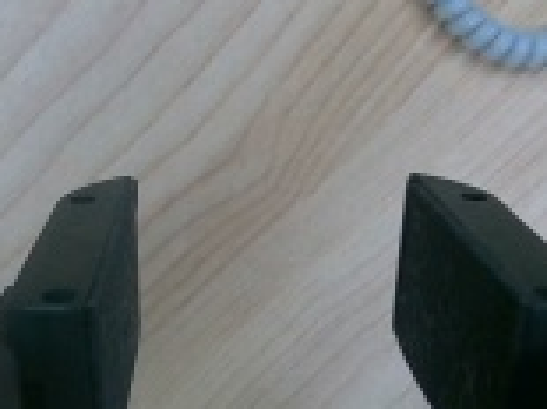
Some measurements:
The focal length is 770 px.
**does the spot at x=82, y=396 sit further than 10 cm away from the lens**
nope

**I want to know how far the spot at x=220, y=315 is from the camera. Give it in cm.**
about 17.6 cm

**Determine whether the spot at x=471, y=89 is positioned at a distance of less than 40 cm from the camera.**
yep

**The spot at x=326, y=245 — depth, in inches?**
about 7.1 in

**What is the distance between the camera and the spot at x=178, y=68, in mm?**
about 181 mm

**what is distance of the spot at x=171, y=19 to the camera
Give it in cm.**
about 18.3 cm

